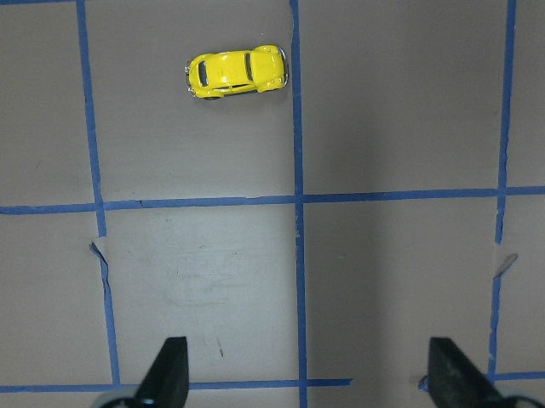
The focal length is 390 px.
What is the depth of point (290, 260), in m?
0.486
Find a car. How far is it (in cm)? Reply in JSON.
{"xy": [258, 70], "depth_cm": 42.6}
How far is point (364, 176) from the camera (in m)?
0.470
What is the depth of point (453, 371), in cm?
12.4
